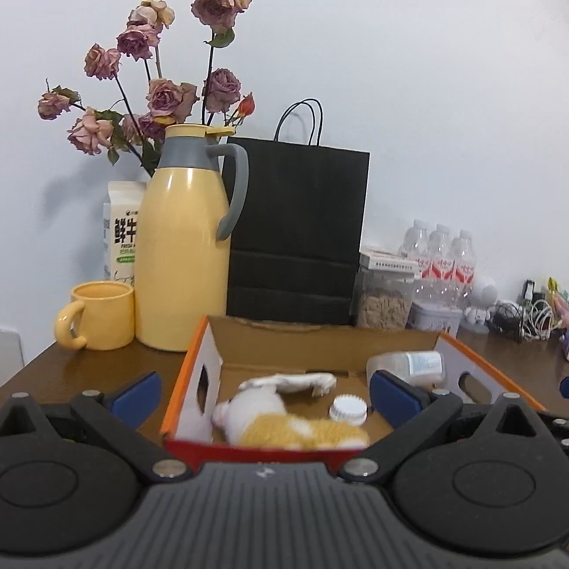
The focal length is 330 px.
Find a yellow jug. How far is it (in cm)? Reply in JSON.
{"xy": [186, 220], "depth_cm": 40.4}
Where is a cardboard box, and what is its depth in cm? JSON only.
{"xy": [230, 350], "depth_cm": 40.7}
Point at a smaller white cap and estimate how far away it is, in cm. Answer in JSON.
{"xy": [349, 409], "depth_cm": 31.5}
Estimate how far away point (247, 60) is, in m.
0.568
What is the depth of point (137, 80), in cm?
57.1
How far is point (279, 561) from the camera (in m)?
0.037
